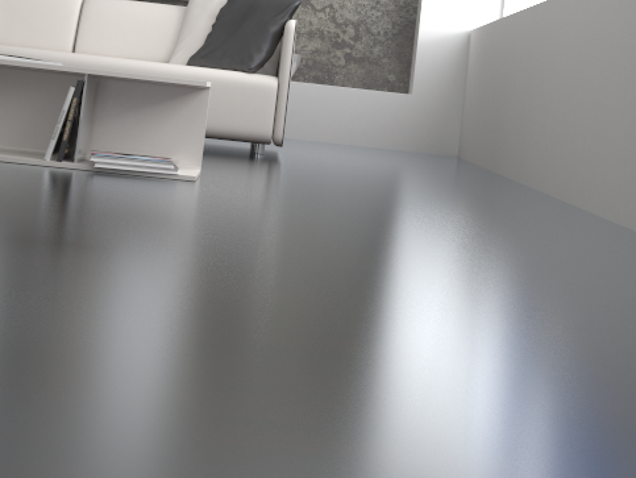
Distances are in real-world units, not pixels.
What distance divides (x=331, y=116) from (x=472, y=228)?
15.7ft

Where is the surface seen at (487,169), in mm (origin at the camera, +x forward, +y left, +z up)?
(6567, -961, 390)

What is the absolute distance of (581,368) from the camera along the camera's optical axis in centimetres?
153

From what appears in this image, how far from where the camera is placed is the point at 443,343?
1595 millimetres

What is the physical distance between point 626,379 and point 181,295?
0.64 metres

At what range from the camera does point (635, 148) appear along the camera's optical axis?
3665mm

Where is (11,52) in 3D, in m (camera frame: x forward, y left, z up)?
(5.40, 1.43, 0.87)

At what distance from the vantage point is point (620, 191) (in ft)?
12.5

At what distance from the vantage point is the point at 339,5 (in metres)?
8.05

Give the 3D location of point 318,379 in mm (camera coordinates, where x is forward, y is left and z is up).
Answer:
(1324, -1, -151)

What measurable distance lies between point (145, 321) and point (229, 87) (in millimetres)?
4021

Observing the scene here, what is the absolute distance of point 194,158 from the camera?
396 centimetres

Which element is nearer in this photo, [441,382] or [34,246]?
[441,382]

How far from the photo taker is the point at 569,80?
15.3ft

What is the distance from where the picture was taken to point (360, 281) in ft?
6.72

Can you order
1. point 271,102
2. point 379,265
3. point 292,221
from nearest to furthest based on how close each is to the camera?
point 379,265, point 292,221, point 271,102

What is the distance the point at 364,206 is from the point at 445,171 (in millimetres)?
2432

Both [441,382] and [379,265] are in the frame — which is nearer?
[441,382]

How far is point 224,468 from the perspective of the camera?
100 centimetres

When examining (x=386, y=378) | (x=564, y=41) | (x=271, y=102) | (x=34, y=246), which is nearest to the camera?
(x=386, y=378)

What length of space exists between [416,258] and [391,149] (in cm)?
552

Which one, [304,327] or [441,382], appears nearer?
[441,382]

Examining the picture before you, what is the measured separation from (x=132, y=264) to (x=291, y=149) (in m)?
4.48
